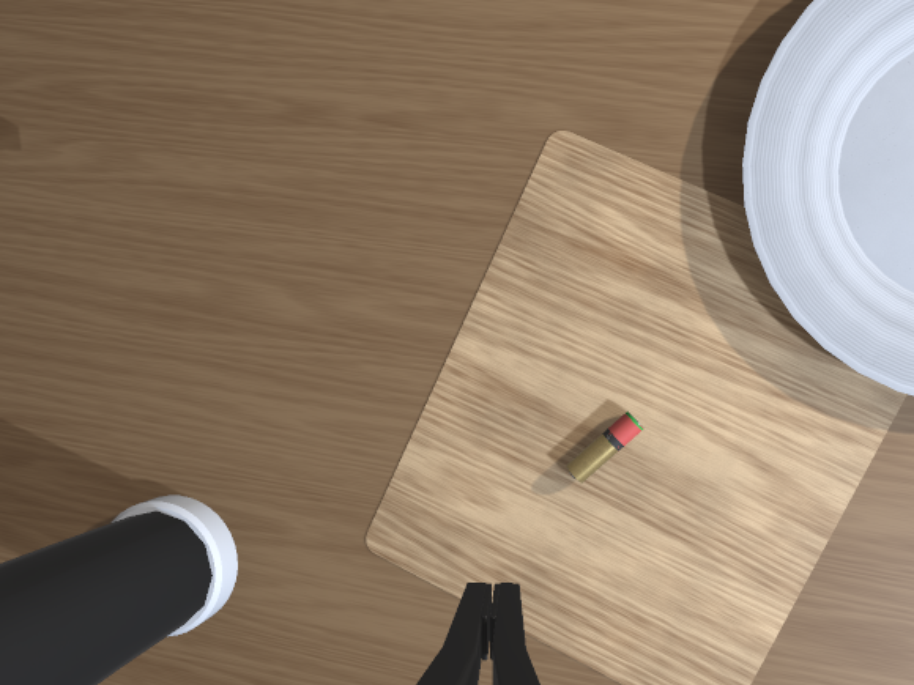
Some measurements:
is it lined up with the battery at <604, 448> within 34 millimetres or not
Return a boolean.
false
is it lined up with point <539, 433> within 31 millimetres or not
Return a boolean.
true
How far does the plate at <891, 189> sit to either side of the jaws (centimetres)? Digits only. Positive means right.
21.1
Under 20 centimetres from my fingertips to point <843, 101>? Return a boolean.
false
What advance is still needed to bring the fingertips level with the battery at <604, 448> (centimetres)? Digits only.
21.5
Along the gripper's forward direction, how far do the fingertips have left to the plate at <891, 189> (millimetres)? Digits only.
222
